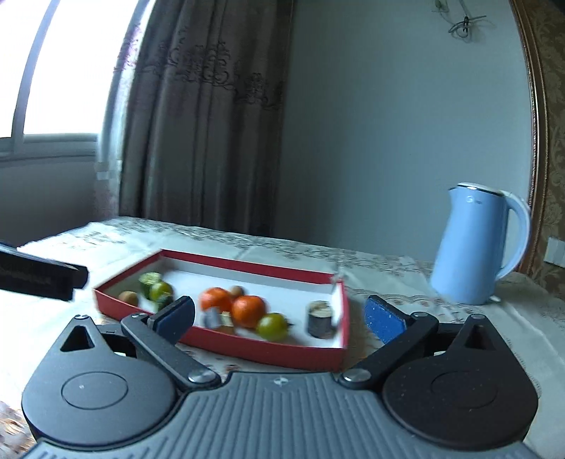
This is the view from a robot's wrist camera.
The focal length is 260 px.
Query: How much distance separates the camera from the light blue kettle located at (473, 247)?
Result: 40.6 centimetres
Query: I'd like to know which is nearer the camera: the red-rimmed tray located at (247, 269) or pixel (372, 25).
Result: The red-rimmed tray located at (247, 269)
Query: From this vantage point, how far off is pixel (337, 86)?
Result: 114.8 centimetres
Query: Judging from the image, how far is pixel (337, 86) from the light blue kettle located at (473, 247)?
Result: 106.9 centimetres
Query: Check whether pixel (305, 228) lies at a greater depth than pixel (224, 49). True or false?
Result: True
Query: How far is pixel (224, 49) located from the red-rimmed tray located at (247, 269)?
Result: 97.9 centimetres
